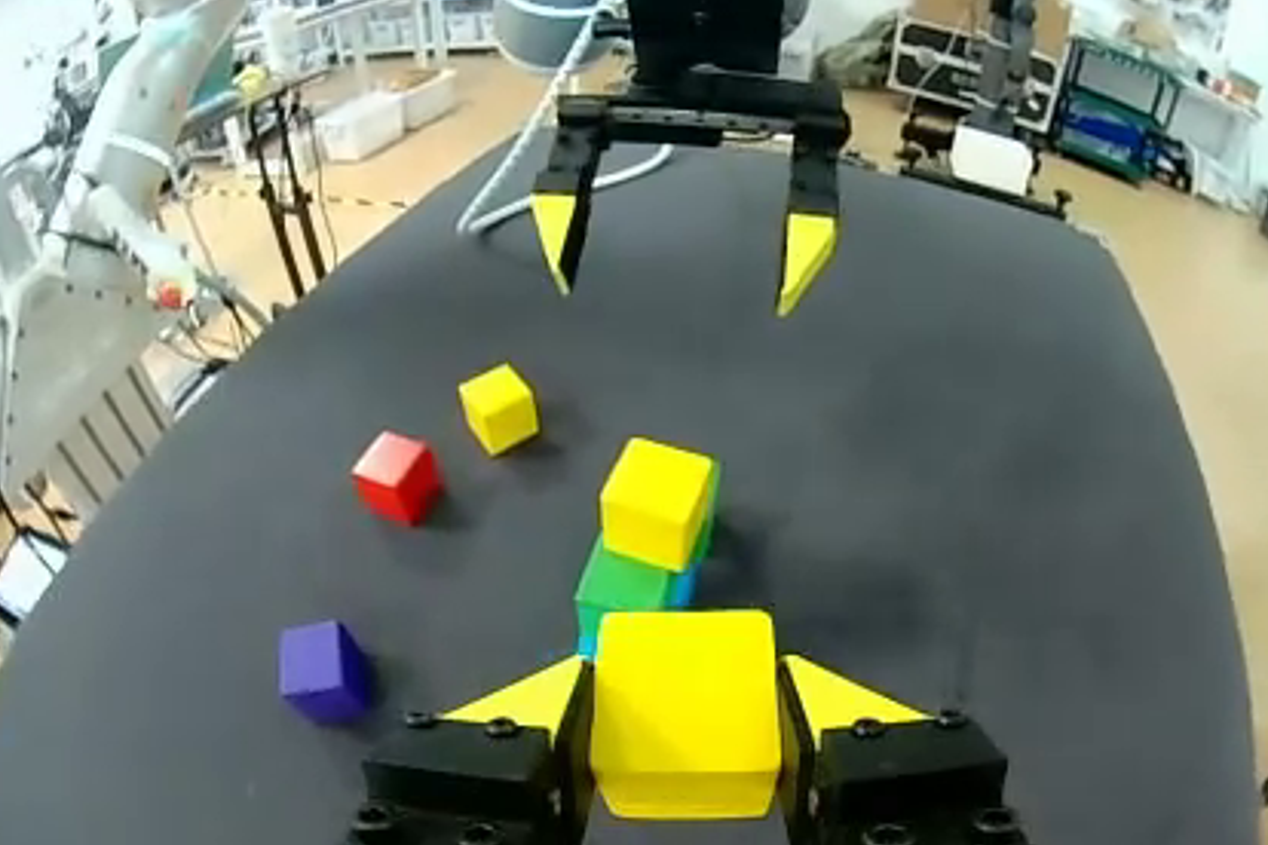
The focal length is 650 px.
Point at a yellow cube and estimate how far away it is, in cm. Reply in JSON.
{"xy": [660, 491], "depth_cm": 21.3}
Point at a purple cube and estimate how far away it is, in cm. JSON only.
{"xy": [326, 668], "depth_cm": 21.0}
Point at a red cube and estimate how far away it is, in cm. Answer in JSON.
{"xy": [399, 482], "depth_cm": 28.1}
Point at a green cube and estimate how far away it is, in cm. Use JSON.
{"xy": [617, 583], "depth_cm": 22.0}
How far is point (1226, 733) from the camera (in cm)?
22.3
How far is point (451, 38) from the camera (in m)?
3.940
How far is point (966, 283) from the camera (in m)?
0.491
